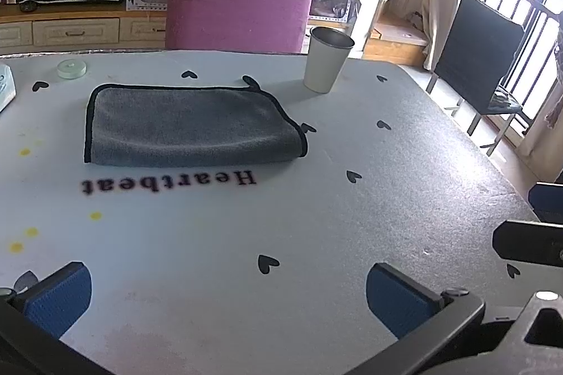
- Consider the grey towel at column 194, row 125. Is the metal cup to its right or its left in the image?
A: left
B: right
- B
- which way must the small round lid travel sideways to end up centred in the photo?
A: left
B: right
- B
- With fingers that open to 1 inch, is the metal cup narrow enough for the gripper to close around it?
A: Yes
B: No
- B
